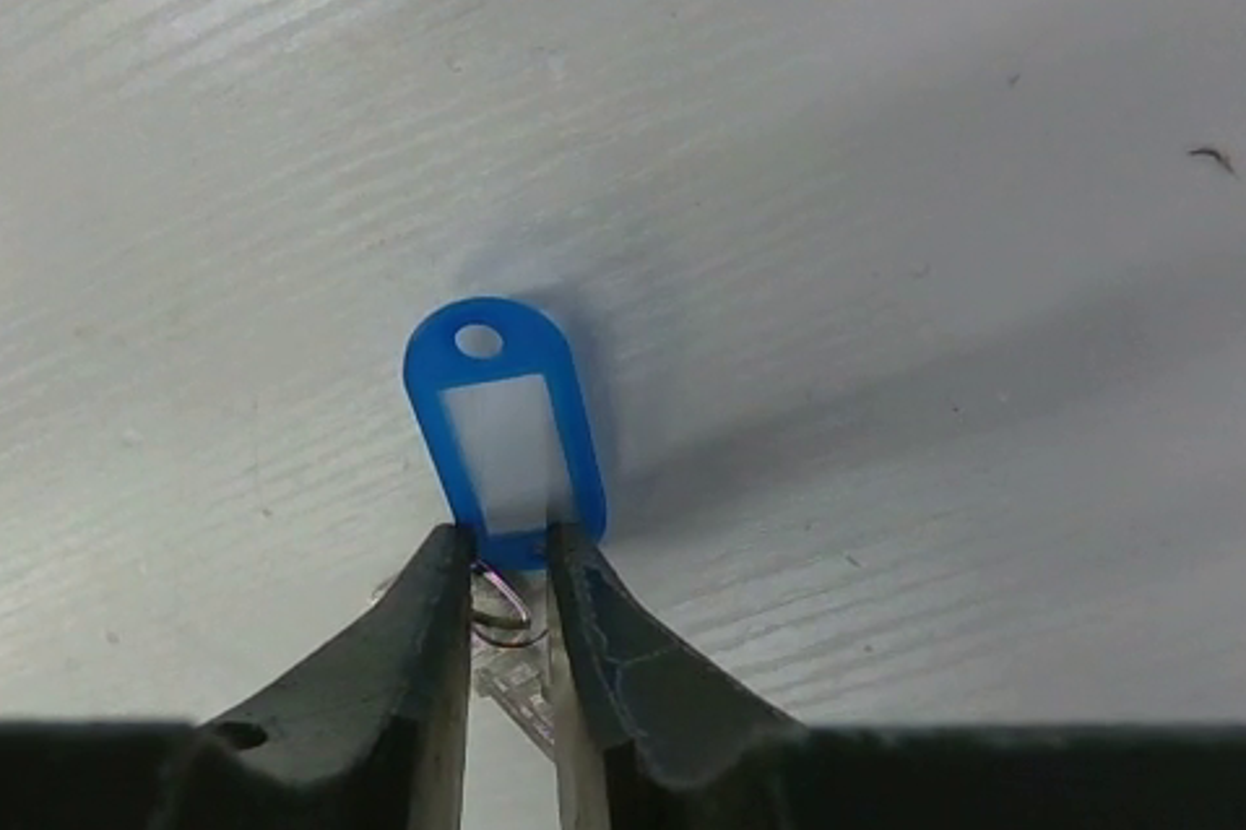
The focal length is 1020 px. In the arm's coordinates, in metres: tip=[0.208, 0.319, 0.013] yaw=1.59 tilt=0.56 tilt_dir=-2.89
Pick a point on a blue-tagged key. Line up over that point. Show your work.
Blue-tagged key: at (498, 396)
Spot straight below the gripper: (511, 538)
Error right in the image ≈ -0.002 m
Error up in the image ≈ 0.023 m
Image right, in the arm's axes = (cos(yaw), sin(yaw)) = (cos(1.59), sin(1.59)) = (-0.019, 1.000)
Image up, in the arm's axes = (-sin(yaw), cos(yaw)) = (-1.000, -0.019)
Move = error right × image right + error up × image up = -0.002 × (-0.019, 1.000) + 0.023 × (-1.000, -0.019) = (-0.023, -0.002) m
Target = tip + move = (0.208, 0.319) + (-0.023, -0.002) = (0.185, 0.317) m
Length of the move = √((-0.023)² + (-0.002)²) = 0.023 m
Lined up before the move (within 0.02 m)? 0.023 ≥ 0.02, so no
